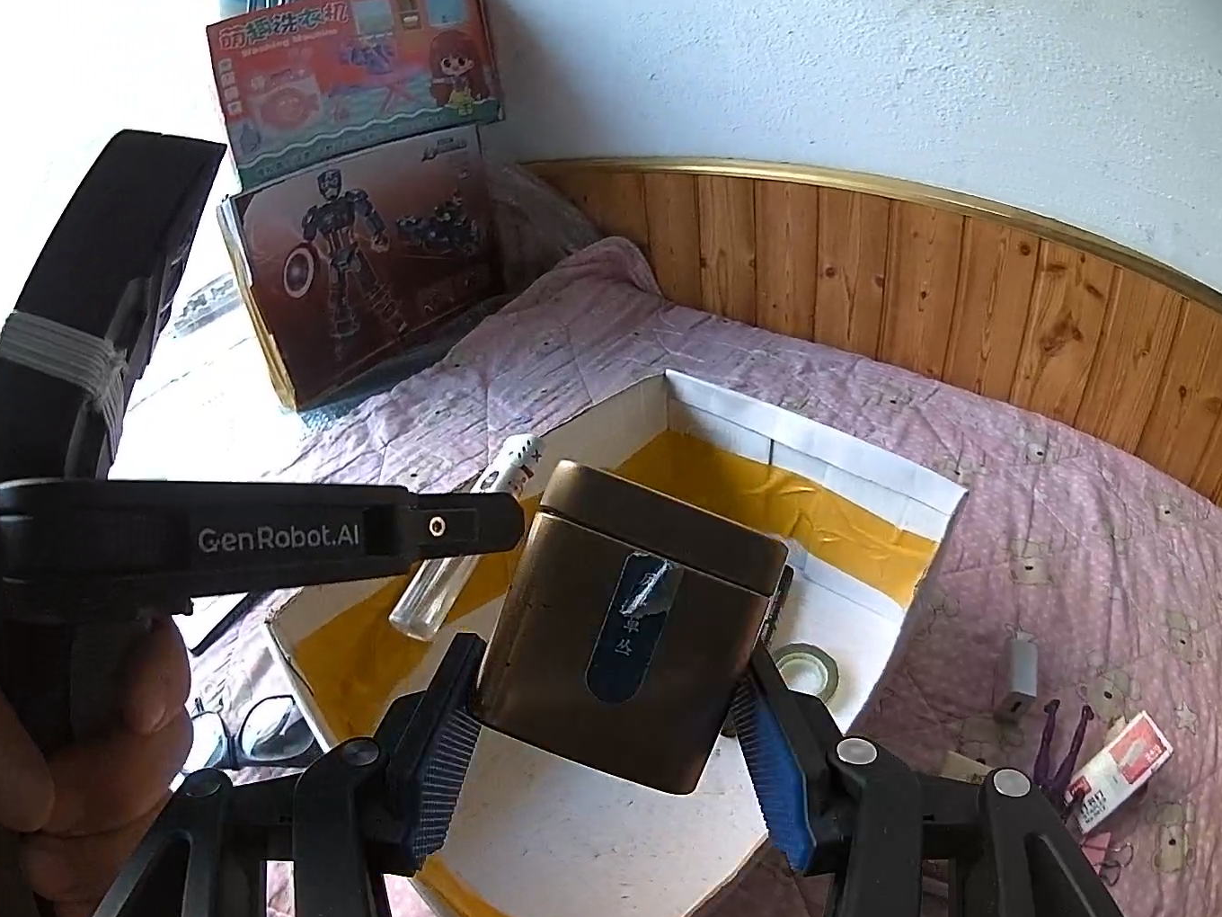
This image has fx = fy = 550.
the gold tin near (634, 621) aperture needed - 4 centimeters
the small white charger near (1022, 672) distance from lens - 25 centimeters
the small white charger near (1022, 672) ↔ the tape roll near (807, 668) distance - 14 centimeters
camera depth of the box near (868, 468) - 29 centimeters
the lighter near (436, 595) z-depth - 18 centimeters
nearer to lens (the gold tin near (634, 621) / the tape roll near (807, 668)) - the gold tin
